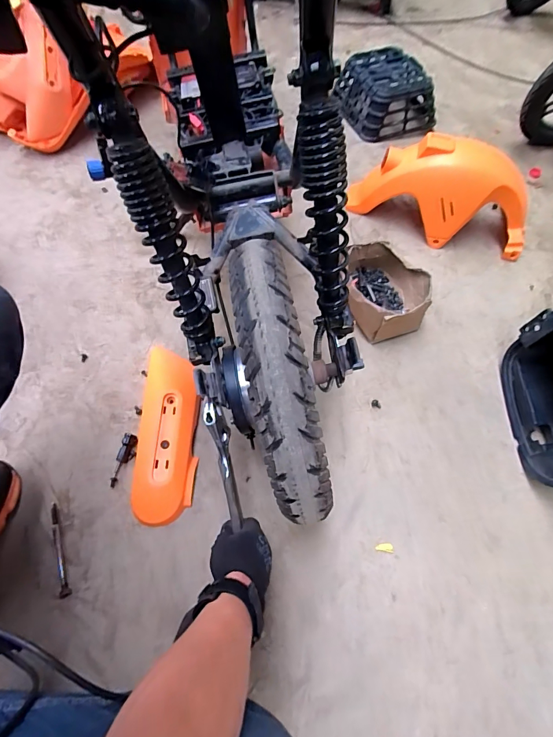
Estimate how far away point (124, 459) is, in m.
0.632
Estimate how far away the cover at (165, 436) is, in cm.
66.0
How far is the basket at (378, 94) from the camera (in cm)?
115.7
